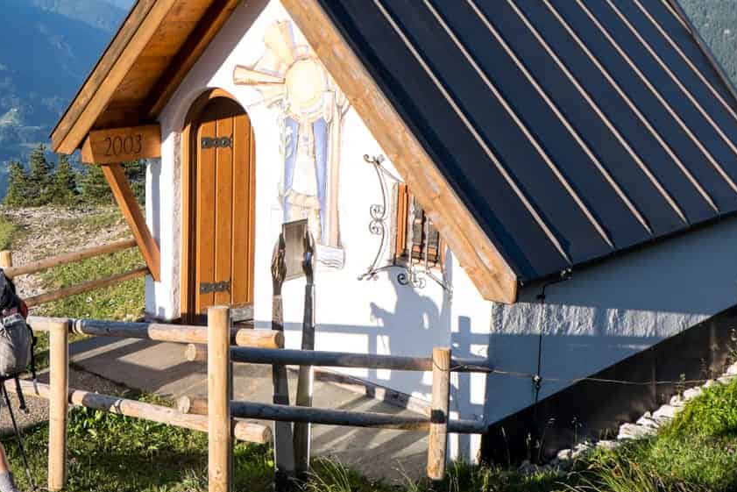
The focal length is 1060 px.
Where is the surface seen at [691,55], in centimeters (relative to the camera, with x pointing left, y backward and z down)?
(-394, -1345, -235)

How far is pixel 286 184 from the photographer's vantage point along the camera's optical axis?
9.98m

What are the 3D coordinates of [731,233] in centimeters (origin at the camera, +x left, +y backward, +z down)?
(-393, -1221, -16)

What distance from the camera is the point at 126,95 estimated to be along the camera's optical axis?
10547mm

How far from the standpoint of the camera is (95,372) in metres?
10.7

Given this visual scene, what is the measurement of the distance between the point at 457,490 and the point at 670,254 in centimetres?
400

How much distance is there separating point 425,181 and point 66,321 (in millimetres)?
2829

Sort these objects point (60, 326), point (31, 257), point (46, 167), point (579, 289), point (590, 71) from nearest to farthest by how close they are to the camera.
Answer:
1. point (60, 326)
2. point (579, 289)
3. point (590, 71)
4. point (31, 257)
5. point (46, 167)

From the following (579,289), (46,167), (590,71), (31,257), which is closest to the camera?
(579,289)

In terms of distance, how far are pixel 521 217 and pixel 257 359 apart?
2.53 metres

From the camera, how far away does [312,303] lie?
8449mm

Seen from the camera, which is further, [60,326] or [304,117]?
[304,117]

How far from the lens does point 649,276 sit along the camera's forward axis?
10.5m

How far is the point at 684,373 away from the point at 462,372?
423 centimetres

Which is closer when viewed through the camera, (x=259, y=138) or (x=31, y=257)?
(x=259, y=138)

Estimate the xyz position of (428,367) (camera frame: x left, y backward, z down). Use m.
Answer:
(-0.40, -7.59, 0.84)

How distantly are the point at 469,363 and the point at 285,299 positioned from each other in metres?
2.67

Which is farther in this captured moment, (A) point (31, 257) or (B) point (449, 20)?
(A) point (31, 257)

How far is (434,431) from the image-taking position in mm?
7653

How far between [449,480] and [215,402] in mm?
2296

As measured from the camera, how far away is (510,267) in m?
7.72

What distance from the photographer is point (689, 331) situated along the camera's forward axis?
11.7 meters

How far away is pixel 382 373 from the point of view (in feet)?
32.3
